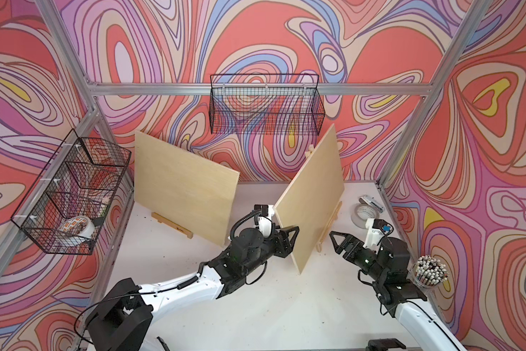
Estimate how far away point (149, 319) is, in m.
0.426
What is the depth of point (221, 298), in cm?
60.7
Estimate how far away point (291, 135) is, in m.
1.096
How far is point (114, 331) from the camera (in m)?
0.446
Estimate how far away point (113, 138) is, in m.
1.051
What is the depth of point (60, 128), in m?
0.793
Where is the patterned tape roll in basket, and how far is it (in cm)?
(84, 227), 72.7 cm
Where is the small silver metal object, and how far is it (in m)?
(370, 201), 1.122 m
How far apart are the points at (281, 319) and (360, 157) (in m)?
0.774
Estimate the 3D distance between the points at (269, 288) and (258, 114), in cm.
65.0
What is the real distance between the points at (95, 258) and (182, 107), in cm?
65.5
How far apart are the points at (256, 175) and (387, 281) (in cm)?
75.3
